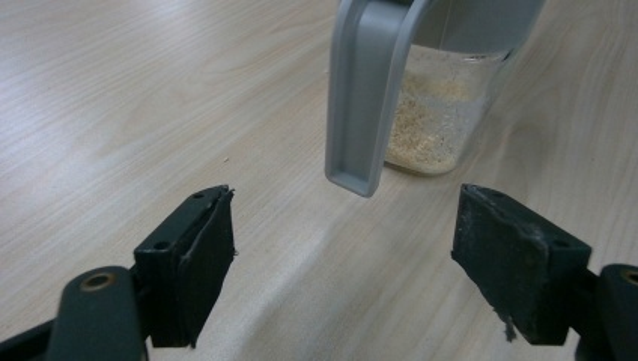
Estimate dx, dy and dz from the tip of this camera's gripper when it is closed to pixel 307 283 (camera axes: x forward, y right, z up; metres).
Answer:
(0.020, -0.014, -0.035)

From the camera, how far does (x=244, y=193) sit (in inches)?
6.42

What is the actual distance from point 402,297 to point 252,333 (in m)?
0.060

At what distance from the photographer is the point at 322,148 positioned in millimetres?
181

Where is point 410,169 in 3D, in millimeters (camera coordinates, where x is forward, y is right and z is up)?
(162, 45, 6)

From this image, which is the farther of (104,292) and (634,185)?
(634,185)

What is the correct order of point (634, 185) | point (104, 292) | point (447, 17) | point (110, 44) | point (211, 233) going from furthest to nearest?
point (110, 44) → point (634, 185) → point (447, 17) → point (211, 233) → point (104, 292)

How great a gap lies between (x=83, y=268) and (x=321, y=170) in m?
0.115

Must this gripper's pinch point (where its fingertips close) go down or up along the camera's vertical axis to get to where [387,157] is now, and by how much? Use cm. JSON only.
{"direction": "up", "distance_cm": 1.9}

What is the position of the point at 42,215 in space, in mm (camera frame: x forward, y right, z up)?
(156, -133, -17)

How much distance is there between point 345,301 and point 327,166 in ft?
0.177

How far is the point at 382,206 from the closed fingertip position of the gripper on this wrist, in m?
0.048

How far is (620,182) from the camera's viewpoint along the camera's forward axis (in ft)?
0.529

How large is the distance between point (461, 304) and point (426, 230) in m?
0.034

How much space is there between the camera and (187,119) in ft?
0.651

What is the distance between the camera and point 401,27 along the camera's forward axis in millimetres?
90

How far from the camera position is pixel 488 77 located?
12.3 centimetres

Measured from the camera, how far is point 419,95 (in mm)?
132

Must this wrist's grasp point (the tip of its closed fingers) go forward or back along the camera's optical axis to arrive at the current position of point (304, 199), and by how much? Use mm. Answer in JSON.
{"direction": "forward", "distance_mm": 46}

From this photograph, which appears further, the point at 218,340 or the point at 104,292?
the point at 218,340

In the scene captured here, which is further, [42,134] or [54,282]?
[42,134]

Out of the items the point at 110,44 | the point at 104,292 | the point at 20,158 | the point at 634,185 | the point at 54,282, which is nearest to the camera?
the point at 104,292

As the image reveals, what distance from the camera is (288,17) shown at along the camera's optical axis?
0.923ft

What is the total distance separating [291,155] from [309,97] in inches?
2.06

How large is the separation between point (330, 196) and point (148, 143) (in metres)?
0.110

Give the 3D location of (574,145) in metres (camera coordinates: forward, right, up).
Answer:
(0.178, 0.140, 0.020)

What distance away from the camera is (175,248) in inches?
2.59
